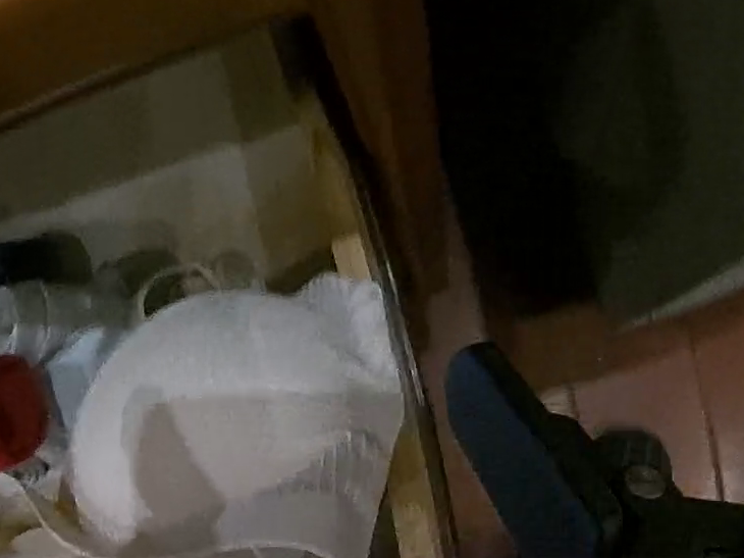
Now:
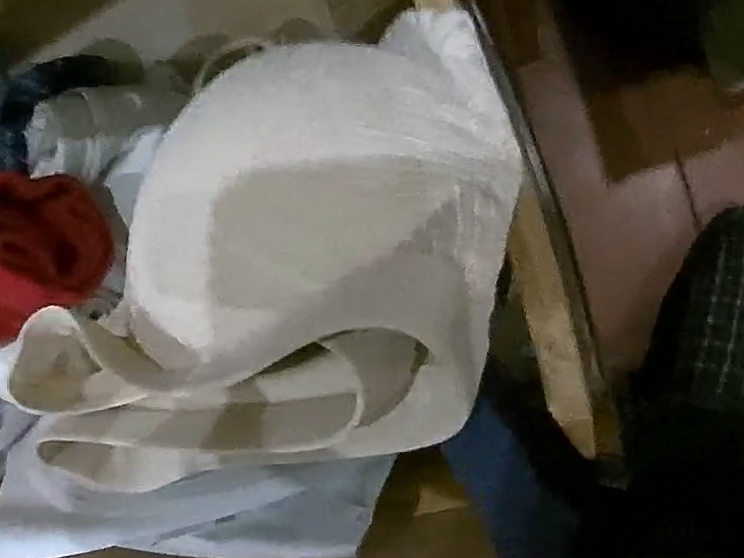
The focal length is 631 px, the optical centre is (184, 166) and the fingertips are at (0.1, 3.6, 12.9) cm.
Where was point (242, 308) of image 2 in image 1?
[163, 500]
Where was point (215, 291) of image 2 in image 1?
[142, 483]
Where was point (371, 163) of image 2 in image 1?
[282, 405]
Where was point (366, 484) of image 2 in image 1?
out of view
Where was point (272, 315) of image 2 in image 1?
[188, 509]
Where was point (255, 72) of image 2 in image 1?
[194, 311]
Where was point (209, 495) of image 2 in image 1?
out of view
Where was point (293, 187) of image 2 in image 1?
[215, 412]
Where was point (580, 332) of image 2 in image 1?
[443, 535]
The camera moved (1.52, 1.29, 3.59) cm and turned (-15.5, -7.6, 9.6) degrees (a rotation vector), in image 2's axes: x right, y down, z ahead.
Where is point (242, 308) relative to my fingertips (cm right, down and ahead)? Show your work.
Match in image 1: (163, 500)
Lens distortion: noticeable, but triangulation still works here
Corrected for the turn = (163, 500) rotated by (15.5, 7.6, -9.6) degrees = (283, 299)
Parallax in x = 283 - 242 = 41 px
Pixels from centre = 283 - 184 = 99 px
Depth = (focal length × move right - pixels from centre × move ahead) / parallax = (631 × 1.52 - 99 × 3.59) / 41 = (959.12 - 355.41) / 41 = 603.71 / 41 = 14.7 cm
Right of the camera = (x - centre x) × depth / focal length = (242 - 184) × 14.7 / 631 = 1.4 cm
Down from the camera = (y - centre y) × depth / focal length = (308 - 166) × 14.7 / 631 = 3.3 cm
From the fingertips = (right, down, depth) - fingertips = (1.4, 3.3, 14.7) - (0.1, 3.6, 12.9) = (1.3, -0.3, 1.8) cm
Between the fingers? no
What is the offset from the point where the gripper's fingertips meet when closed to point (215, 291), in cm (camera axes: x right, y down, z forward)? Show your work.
Match in image 1: (142, 483)
Lens distortion: noticeable, but triangulation still works here
Corrected for the turn = (142, 483) rotated by (15.5, 7.6, -9.6) degrees = (261, 288)
Parallax in x = 261 - 215 = 46 px
Pixels from centre = 261 - 184 = 77 px
Depth = (focal length × move right - pixels from centre × move ahead) / parallax = (631 × 1.52 - 77 × 3.59) / 46 = (959.12 - 276.43) / 46 = 682.69 / 46 = 14.8 cm
Right of the camera = (x - centre x) × depth / focal length = (215 - 184) × 14.8 / 631 = 0.7 cm
Down from the camera = (y - centre y) × depth / focal length = (291 - 166) × 14.8 / 631 = 2.9 cm
From the fingertips = (right, down, depth) - fingertips = (0.7, 2.9, 14.8) - (0.1, 3.6, 12.9) = (0.6, -0.7, 1.9) cm
Between the fingers? no
